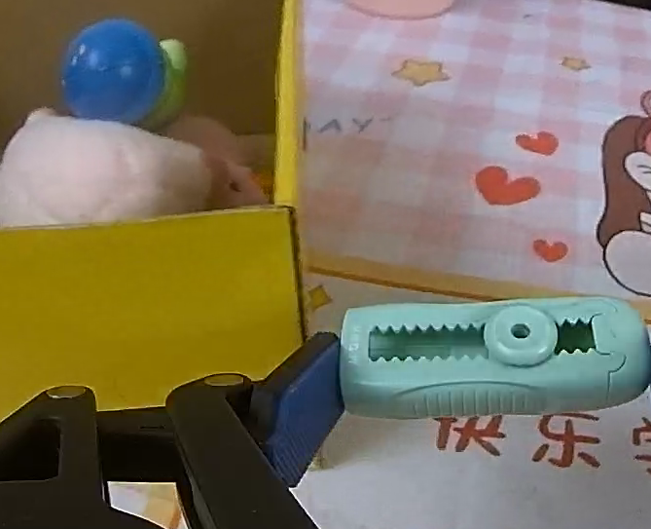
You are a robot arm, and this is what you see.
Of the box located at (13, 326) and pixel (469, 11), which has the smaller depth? That would be the box located at (13, 326).
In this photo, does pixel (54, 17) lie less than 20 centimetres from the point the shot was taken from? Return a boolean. False
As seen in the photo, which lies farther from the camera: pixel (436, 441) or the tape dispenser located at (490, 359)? Farther: pixel (436, 441)
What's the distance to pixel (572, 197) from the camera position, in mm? The camera is 361 millimetres from pixel (572, 197).
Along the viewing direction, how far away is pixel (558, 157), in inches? About 15 inches.
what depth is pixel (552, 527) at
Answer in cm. The depth is 23 centimetres.
